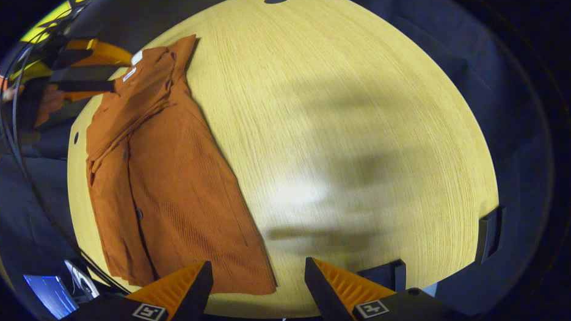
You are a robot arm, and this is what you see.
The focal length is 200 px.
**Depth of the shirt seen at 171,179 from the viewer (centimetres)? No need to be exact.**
24 cm

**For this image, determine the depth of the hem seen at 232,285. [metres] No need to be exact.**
0.19 m

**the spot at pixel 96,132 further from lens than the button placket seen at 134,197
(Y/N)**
Y

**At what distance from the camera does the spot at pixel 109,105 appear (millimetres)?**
351 mm

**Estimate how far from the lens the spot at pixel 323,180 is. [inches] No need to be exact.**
8 in

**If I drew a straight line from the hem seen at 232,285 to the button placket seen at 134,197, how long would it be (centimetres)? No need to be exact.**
24 cm

